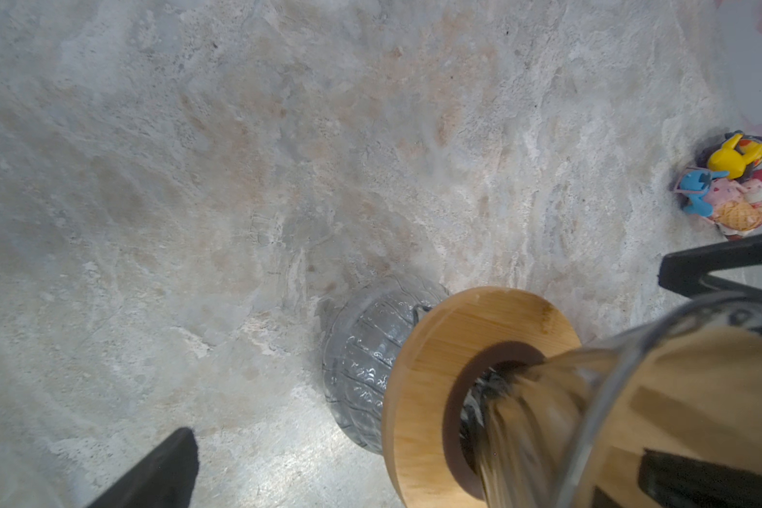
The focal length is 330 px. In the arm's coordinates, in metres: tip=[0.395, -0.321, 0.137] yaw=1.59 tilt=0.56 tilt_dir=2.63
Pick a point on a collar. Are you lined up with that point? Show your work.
Collar: at (432, 362)
Spot straight below the gripper: (295, 343)
Offset right in the image: about 0.036 m
Offset up in the image: about 0.014 m (as if seen from straight overhead; perspective puts the point's pixel below the landing spot)
Image right, in the arm's axes = (cos(yaw), sin(yaw)) = (cos(1.59), sin(1.59)) = (-0.019, 1.000)
Image up, in the arm's axes = (-sin(yaw), cos(yaw)) = (-1.000, -0.019)
Move = offset right * image right + offset up * image up = 0.036 * (-0.019, 1.000) + 0.014 * (-1.000, -0.019) = (-0.015, 0.036) m
New position = tip + move = (0.395, -0.321) + (-0.015, 0.036) = (0.380, -0.285) m
Distance to move = sqrt((-0.015)^2 + 0.036^2) = 0.039 m
Lined up (within 0.02 m)? 0.039 >= 0.02, so no
